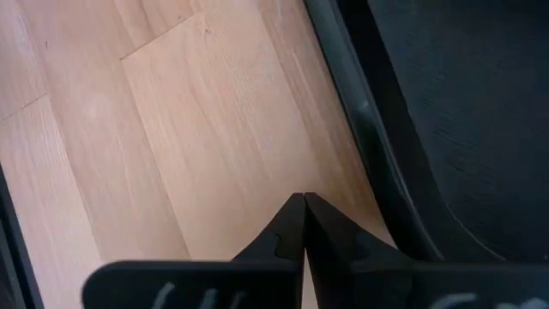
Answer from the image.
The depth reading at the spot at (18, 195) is 14.7 cm.
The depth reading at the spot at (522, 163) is 9.4 cm.
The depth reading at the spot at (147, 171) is 12.9 cm.
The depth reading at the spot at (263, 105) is 11.1 cm.
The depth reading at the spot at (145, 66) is 12.9 cm.
